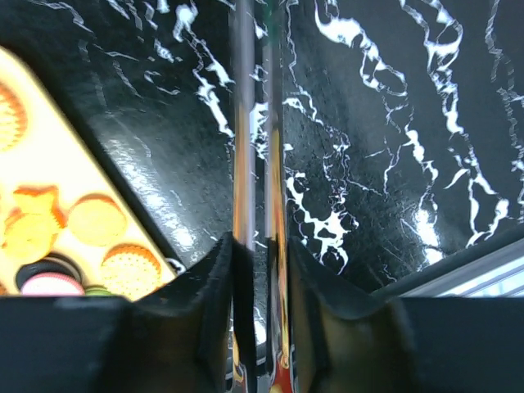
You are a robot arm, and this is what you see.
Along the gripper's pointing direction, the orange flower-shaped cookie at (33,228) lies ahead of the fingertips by 51 millimetres.
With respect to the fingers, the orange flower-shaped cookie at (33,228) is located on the left.
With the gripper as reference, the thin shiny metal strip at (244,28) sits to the left.
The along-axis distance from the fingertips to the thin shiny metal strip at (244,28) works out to 137 millimetres.
